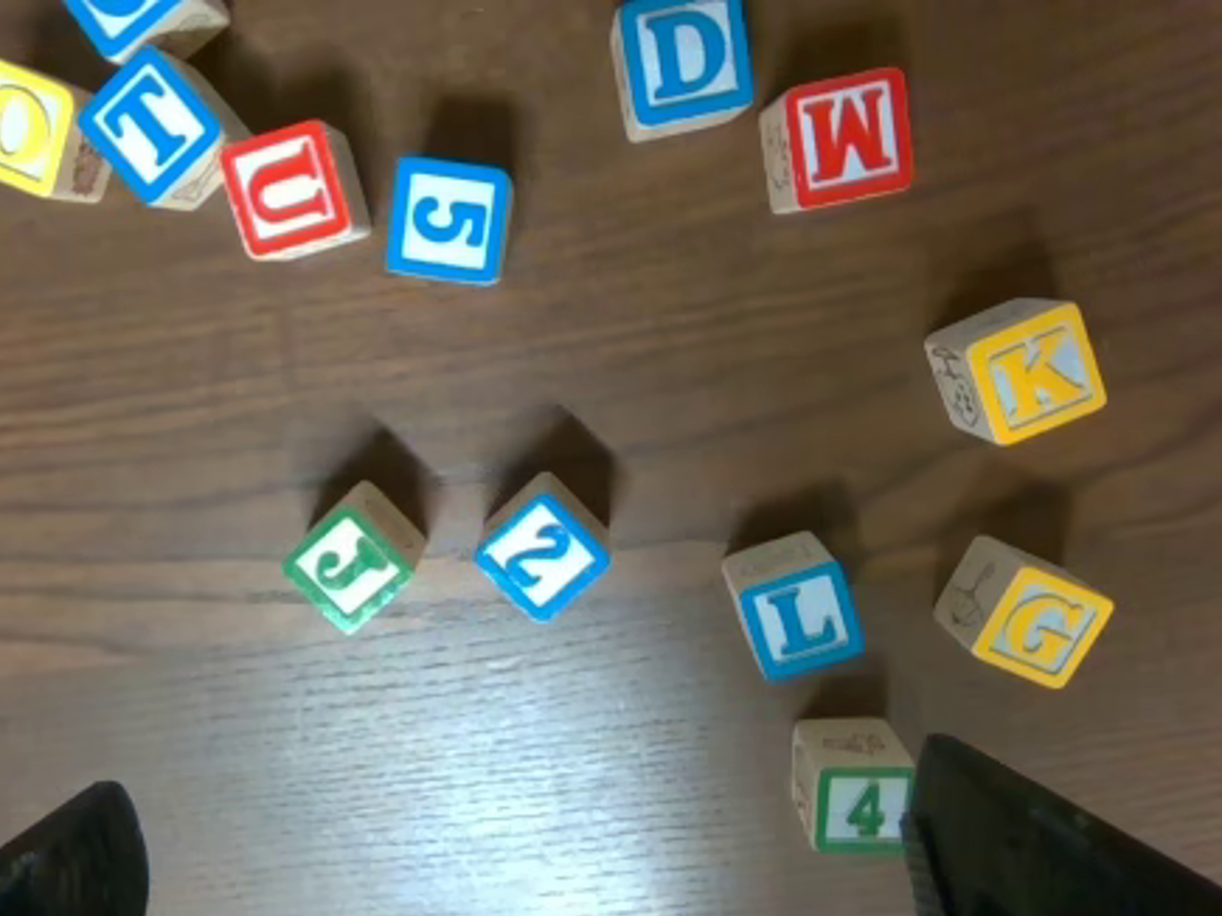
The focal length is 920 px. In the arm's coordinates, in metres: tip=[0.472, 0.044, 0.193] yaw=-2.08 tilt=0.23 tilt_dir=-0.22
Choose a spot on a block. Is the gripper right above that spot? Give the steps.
Block: at (1021, 613)
Where the gripper would land: (539, 502)
Error right in the picture ≈ 0.138 m
Error up in the picture ≈ -0.030 m
Picture right, in the arm's axes = (cos(yaw), sin(yaw)) = (cos(-2.08), sin(-2.08)) = (-0.487, -0.873)
Picture up, in the arm's axes = (-sin(yaw), cos(yaw)) = (0.873, -0.487)
Move = error right × picture right + error up × picture up = 0.138 × (-0.487, -0.873) + (-0.030) × (0.873, -0.487) = (-0.093, -0.106) m
Goal = tip + move = (0.472, 0.044) + (-0.093, -0.106) = (0.379, -0.062) m
Distance to move = √((-0.093)² + (-0.106)²) = 0.141 m
Lined up (within 0.02 m)? 0.141 ≥ 0.02, so no
